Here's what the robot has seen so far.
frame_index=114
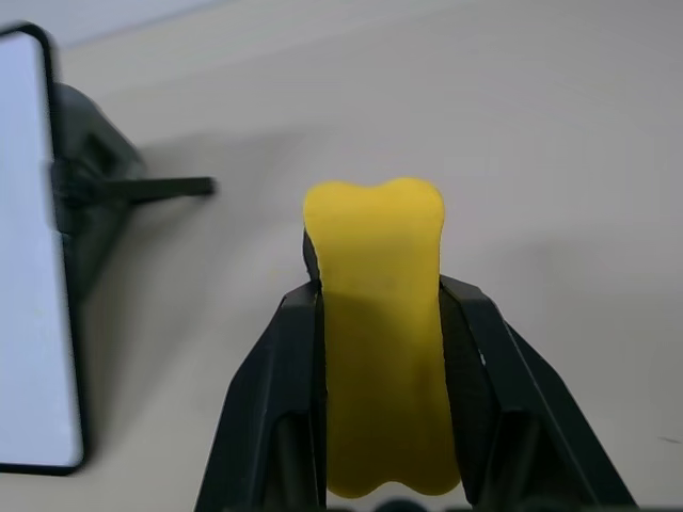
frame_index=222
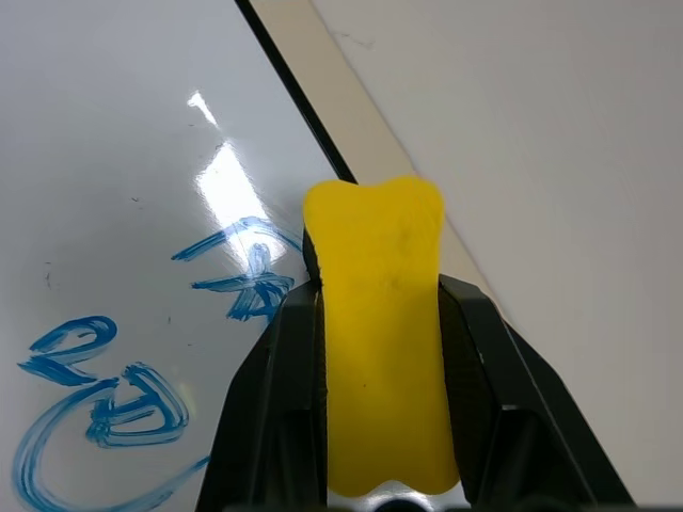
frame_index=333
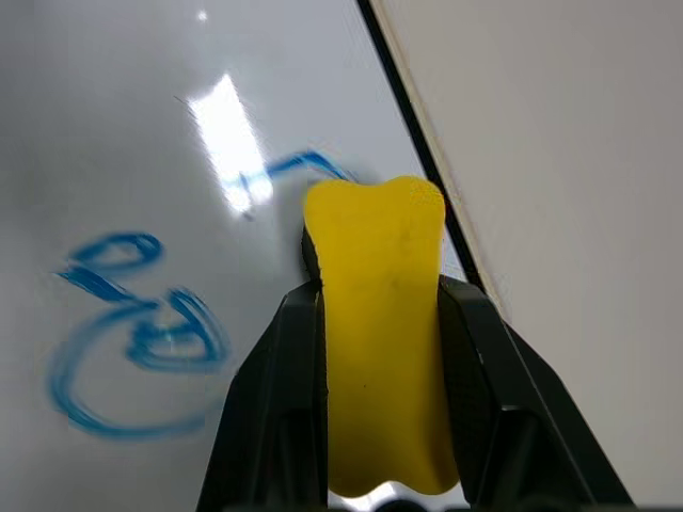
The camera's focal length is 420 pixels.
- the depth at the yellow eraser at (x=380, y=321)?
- 0.085 meters
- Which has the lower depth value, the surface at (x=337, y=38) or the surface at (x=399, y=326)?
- the surface at (x=399, y=326)
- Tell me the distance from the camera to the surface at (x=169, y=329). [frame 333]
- 0.105 meters
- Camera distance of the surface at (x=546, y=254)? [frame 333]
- 0.138 meters
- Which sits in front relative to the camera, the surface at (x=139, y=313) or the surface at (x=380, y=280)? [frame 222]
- the surface at (x=380, y=280)
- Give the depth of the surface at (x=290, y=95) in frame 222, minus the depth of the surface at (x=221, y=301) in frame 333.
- 0.027 meters
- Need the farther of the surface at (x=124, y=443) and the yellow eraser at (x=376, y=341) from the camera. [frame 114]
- the surface at (x=124, y=443)
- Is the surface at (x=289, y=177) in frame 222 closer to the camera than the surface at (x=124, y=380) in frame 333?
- no
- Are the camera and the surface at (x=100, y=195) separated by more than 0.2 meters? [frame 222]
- no
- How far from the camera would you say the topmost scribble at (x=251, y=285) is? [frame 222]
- 0.119 meters
